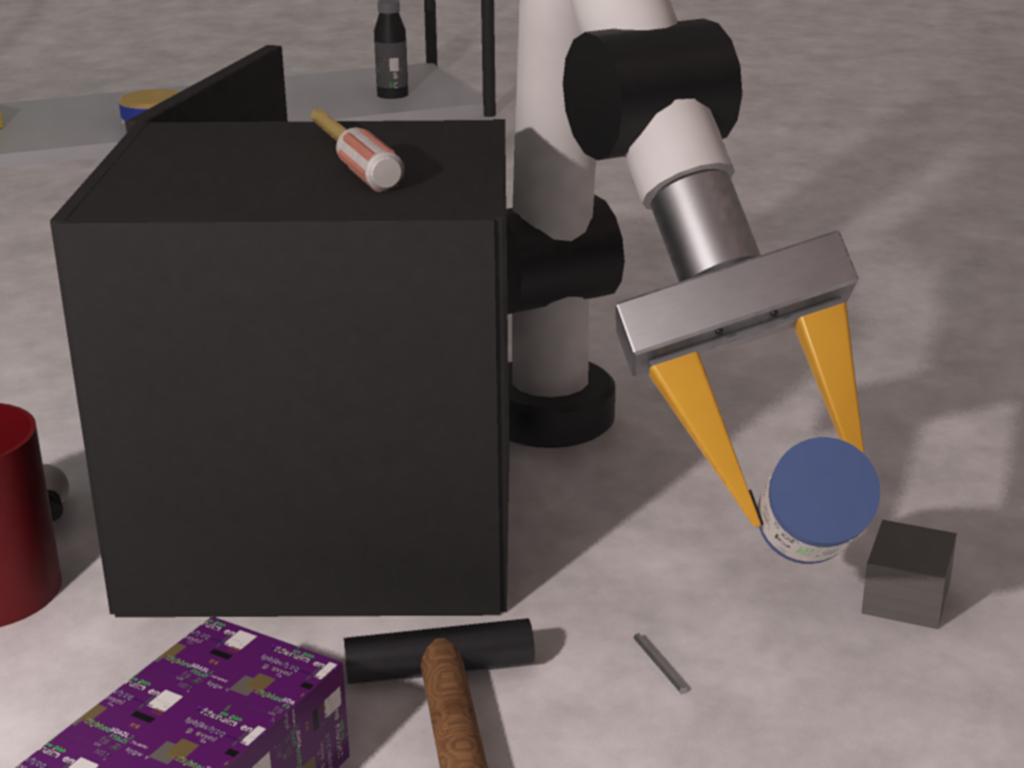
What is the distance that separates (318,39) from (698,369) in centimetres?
172.3

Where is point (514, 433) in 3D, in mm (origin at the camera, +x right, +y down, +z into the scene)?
(2, 38, 1124)

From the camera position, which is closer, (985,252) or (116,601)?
(116,601)

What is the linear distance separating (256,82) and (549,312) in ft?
1.01

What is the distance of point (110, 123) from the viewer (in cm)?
191.2

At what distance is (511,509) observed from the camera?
1041 mm

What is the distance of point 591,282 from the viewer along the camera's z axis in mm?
1089

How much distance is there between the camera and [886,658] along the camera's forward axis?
87.8cm

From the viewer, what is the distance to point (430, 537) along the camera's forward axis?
898 millimetres

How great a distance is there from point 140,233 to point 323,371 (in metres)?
0.13

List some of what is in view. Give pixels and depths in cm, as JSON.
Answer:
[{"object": "bottle", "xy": [818, 500], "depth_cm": 78.9}]

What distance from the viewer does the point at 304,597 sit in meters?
0.92

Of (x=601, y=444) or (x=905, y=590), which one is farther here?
(x=601, y=444)

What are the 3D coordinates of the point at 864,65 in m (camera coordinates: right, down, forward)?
(0.535, -0.483, 2.231)

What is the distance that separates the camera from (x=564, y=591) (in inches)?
37.26

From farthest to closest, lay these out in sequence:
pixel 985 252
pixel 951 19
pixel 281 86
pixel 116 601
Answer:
pixel 951 19 > pixel 985 252 > pixel 281 86 > pixel 116 601

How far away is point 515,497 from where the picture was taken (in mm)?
1056

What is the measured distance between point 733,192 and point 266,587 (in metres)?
0.38
